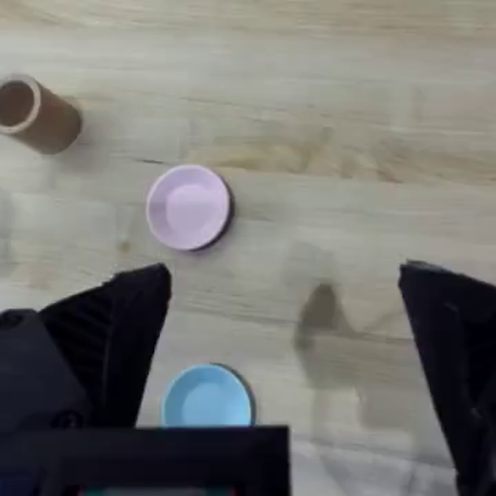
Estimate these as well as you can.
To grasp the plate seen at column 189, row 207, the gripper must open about 8.2 centimetres.
